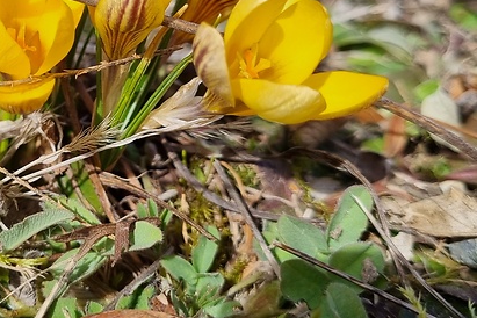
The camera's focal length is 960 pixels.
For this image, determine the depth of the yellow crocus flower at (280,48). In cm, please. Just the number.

24.4

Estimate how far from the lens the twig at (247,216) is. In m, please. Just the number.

0.276

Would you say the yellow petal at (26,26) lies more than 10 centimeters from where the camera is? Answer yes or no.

yes

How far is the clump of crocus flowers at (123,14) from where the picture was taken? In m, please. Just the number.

0.230

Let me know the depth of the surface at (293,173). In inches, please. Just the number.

11.8

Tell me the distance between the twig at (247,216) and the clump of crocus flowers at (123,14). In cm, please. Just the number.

8.1

